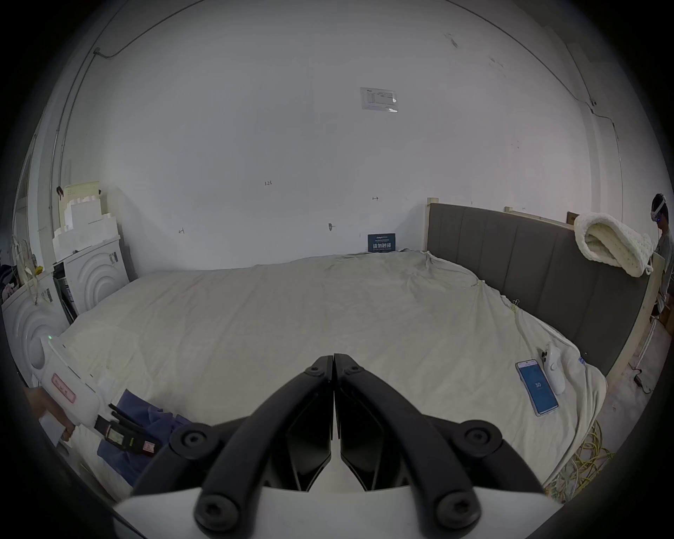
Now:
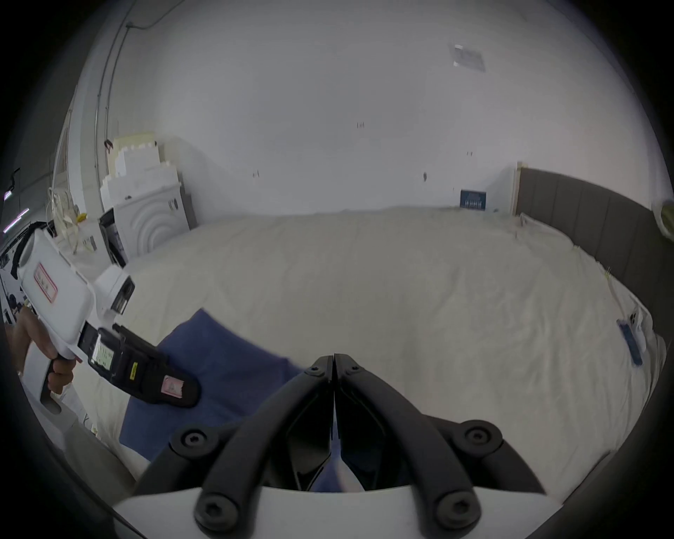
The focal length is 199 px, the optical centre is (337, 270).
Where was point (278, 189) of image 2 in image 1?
[200, 246]
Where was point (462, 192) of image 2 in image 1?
[370, 236]
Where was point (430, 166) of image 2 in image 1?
[335, 215]
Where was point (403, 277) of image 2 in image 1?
[262, 345]
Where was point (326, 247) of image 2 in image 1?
[219, 314]
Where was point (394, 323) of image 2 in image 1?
[239, 386]
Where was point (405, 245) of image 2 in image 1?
[282, 309]
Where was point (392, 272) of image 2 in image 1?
[257, 340]
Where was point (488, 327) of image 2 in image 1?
hidden
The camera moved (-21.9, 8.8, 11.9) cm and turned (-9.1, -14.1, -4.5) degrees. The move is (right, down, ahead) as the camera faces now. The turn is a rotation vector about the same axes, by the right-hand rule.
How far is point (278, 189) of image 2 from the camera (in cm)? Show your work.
Match in image 1: (200, 246)
Lens distortion: too large to triangulate
Depth ≈ 110.7 cm
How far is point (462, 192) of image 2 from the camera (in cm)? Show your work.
Match in image 1: (370, 236)
Lens distortion: too large to triangulate
Depth ≈ 94.0 cm
